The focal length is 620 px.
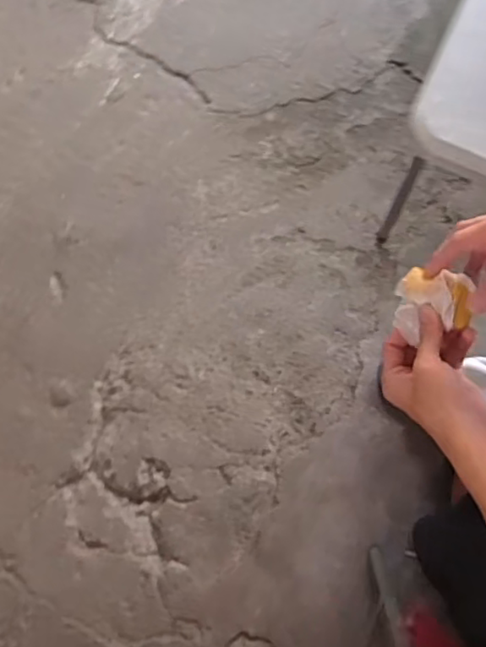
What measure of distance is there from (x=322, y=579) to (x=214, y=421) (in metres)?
0.408

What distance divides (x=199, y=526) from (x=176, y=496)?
3.29 inches

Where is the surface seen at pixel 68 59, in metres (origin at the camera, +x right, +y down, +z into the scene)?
(-0.445, -0.691, 1.595)

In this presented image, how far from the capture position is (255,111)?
4.966ft

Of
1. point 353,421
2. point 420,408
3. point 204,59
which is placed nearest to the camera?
point 420,408

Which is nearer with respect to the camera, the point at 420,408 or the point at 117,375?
the point at 420,408

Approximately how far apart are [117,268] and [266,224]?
368mm

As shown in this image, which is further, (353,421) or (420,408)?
(353,421)

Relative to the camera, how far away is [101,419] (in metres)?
1.488

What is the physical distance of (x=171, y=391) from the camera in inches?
57.70

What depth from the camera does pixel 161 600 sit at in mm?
1432

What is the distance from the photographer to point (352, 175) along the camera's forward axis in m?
1.462

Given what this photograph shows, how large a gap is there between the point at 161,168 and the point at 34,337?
1.627ft

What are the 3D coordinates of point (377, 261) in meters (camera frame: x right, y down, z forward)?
(0.323, -0.153, 1.426)

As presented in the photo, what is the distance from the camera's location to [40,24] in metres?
1.612

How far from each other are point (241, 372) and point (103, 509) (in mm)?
421

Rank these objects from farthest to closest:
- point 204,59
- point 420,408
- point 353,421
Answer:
point 204,59, point 353,421, point 420,408

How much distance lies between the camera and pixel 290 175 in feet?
4.862

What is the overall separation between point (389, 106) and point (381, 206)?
0.853 feet

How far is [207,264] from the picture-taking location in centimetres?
147.8

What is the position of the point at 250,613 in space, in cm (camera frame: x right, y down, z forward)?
(2.7, 60.5, 139.9)

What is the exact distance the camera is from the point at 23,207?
156.2 centimetres
